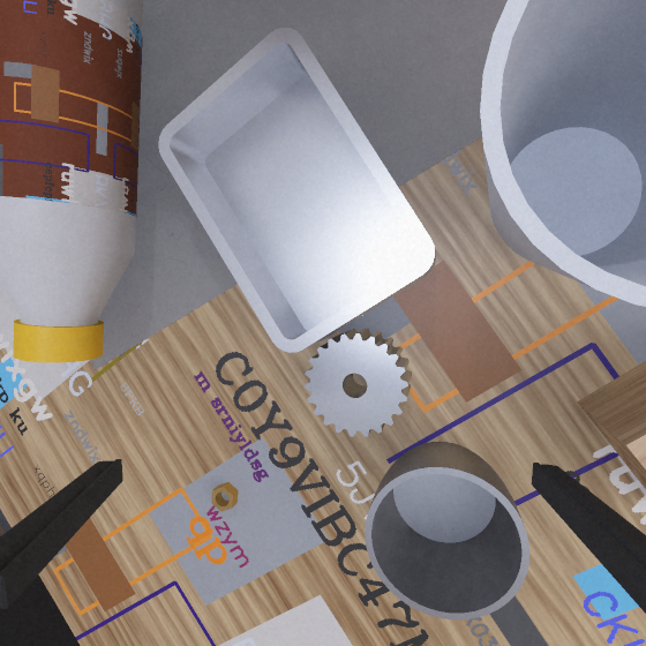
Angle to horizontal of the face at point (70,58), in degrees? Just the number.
51
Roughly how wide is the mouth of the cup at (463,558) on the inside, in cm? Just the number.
4.3
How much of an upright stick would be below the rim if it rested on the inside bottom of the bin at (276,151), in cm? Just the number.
2.3
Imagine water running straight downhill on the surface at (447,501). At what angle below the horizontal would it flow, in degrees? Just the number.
0
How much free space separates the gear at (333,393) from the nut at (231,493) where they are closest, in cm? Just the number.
5.7
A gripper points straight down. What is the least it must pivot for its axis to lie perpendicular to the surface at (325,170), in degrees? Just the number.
0
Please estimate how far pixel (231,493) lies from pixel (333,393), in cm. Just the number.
6.9
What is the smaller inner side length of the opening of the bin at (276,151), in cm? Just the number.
5.2
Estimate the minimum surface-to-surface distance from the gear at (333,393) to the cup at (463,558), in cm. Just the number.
1.1
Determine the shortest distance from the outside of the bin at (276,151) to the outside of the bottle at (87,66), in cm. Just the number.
1.6
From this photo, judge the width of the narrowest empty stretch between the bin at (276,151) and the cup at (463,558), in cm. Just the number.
4.8
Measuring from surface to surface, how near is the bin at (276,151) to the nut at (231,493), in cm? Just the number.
7.1
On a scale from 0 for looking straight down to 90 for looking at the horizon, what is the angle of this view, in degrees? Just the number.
16
